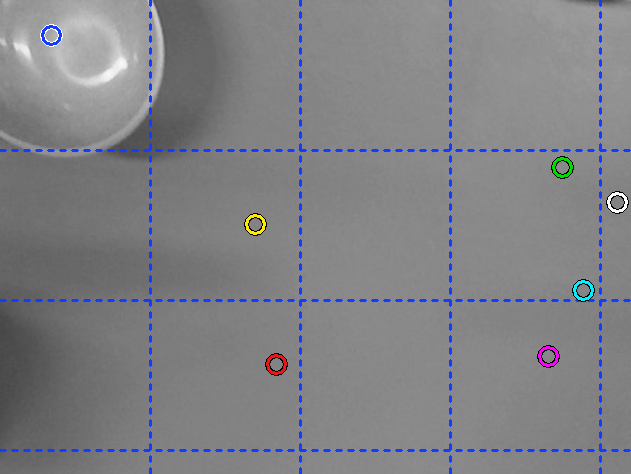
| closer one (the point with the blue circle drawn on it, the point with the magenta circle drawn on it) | the point with the blue circle drawn on it |
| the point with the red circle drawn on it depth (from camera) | 49.8 centimeters |
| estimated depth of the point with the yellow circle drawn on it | 46.5 centimeters |
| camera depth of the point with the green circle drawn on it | 45.9 centimeters |
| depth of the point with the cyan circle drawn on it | 48.6 centimeters |
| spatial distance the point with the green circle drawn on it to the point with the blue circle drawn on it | 37.3 centimeters |
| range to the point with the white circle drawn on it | 46.7 centimeters |
